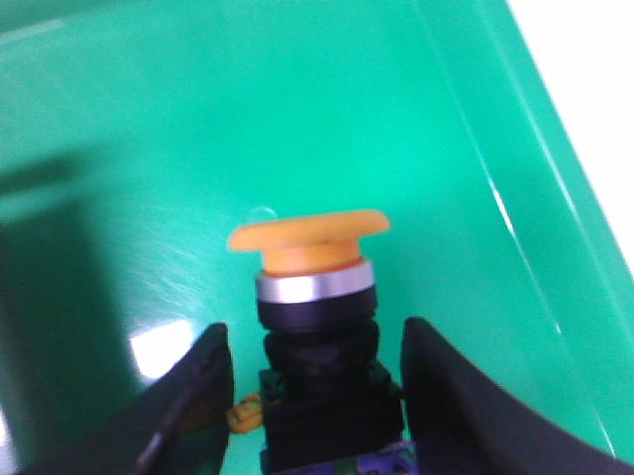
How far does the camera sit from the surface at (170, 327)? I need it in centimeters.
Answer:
19.6 cm
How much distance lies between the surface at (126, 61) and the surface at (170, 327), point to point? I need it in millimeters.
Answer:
115 mm
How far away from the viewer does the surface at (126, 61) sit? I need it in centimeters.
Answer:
21.2 cm
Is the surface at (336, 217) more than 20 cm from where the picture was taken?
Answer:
no
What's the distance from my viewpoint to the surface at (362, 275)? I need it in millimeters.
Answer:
103 mm
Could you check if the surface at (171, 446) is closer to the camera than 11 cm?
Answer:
yes
